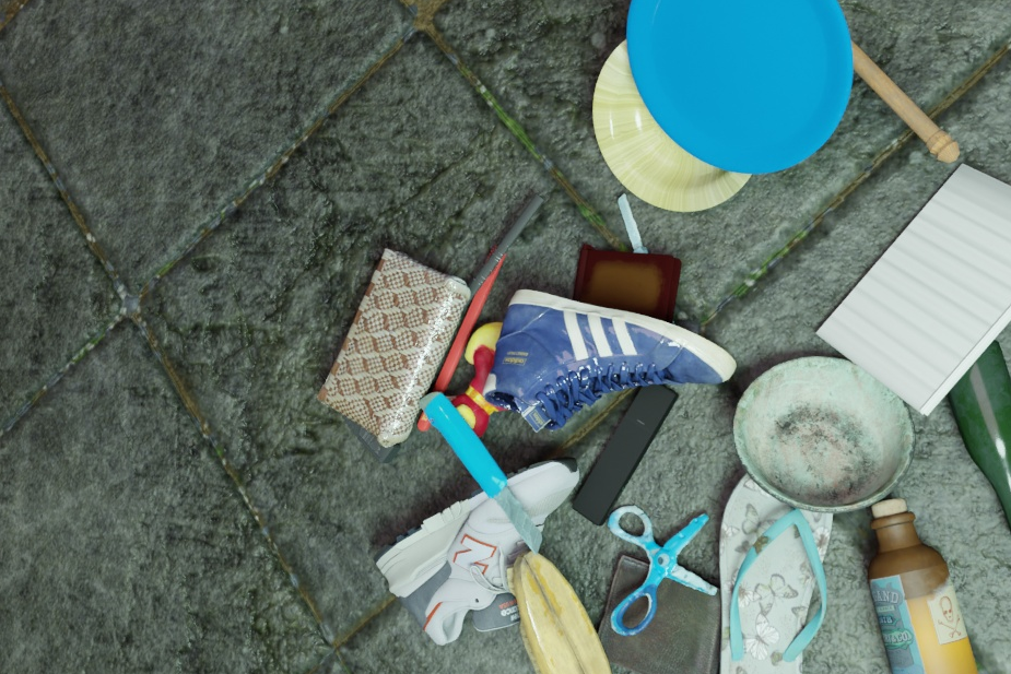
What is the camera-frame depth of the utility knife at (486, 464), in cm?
93.5
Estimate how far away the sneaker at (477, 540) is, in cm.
97.1
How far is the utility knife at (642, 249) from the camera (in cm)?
101.5
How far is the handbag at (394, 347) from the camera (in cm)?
104.3
